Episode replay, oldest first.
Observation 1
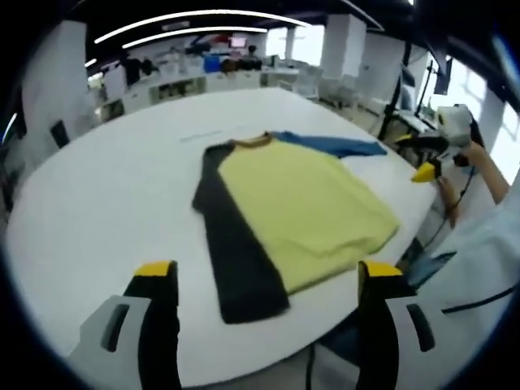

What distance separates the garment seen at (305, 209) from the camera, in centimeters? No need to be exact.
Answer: 31cm
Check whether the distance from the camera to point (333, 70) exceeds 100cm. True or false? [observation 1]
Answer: True
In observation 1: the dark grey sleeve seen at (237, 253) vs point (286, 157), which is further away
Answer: Point (286, 157)
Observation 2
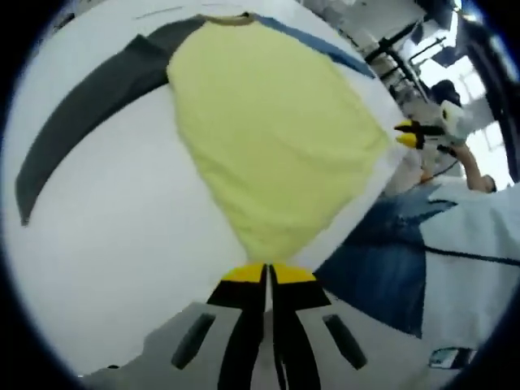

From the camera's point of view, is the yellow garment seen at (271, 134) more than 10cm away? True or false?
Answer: True
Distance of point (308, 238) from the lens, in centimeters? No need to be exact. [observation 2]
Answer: 18cm
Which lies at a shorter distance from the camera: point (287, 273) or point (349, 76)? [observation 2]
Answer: Point (287, 273)
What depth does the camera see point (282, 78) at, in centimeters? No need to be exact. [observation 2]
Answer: 22cm
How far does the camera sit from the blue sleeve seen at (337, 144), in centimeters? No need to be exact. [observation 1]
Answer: 51cm
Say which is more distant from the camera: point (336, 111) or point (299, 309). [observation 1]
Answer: Point (336, 111)
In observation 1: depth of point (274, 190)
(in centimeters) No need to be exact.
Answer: 34cm
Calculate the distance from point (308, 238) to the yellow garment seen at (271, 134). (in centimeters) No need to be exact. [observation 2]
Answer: 12cm
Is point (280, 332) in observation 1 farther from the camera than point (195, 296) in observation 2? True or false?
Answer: True
